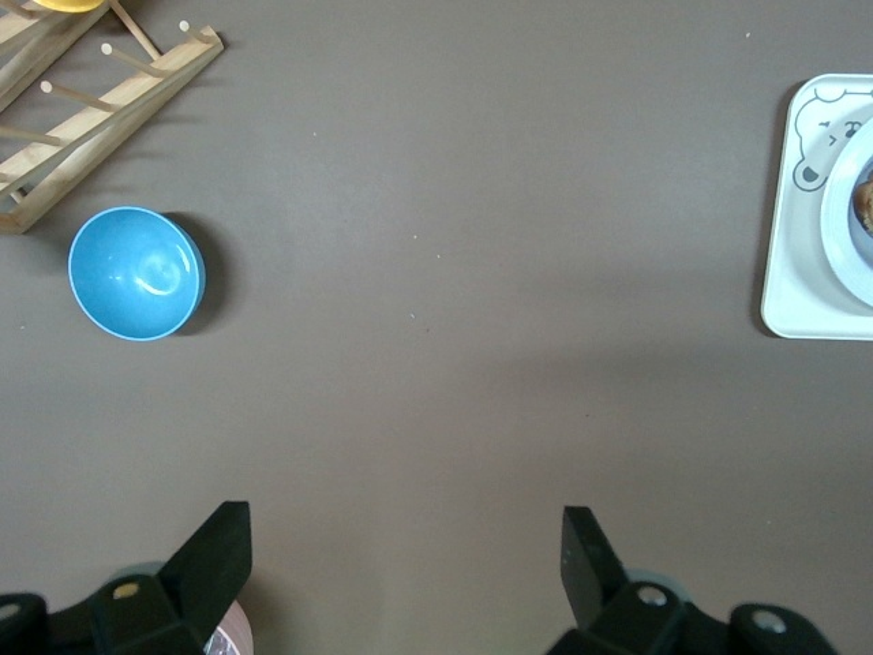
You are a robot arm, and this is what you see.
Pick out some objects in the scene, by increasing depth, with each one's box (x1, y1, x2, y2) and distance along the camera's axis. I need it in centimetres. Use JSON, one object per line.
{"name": "wooden dish rack", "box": [0, 0, 224, 233], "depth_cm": 51.6}
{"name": "white plate", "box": [821, 123, 873, 306], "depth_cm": 53.9}
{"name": "white tray", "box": [761, 75, 873, 340], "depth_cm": 56.5}
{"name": "blue bowl", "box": [68, 206, 205, 341], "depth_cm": 56.6}

